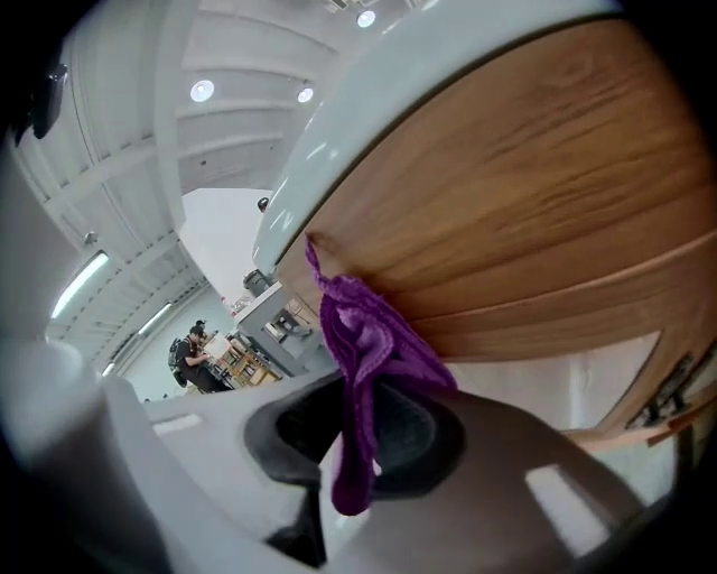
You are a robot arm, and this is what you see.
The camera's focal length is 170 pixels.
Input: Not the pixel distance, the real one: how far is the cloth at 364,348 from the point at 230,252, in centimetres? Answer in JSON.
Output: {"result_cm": 348.5}
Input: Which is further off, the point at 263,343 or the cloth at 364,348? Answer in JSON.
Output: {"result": "point at 263,343"}
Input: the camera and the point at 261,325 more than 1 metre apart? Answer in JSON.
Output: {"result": false}
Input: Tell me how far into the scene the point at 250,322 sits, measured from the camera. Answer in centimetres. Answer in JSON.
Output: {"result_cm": 69.0}
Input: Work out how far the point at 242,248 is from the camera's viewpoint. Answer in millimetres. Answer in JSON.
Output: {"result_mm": 2824}
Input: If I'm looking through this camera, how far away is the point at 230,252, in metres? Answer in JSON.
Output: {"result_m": 2.599}
